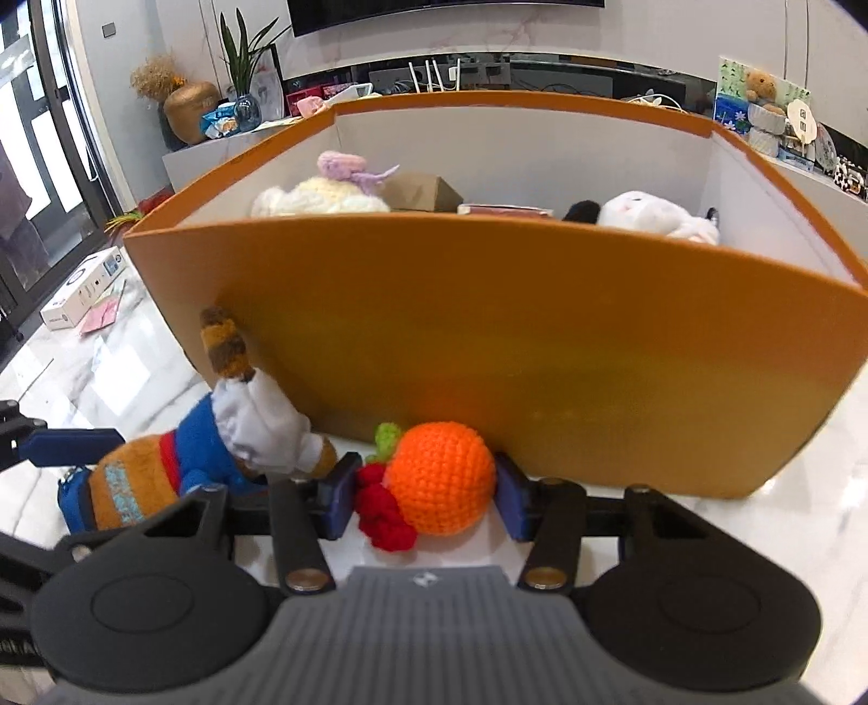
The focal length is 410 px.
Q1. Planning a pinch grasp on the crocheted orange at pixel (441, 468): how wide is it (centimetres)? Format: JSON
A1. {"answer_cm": 3.2}

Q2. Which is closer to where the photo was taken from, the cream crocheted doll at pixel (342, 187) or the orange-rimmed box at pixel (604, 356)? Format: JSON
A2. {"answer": "orange-rimmed box"}

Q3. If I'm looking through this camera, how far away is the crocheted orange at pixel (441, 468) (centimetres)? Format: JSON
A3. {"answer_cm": 11.3}

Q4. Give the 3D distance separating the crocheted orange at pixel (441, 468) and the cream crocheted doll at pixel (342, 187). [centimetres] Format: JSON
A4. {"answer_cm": 17.0}

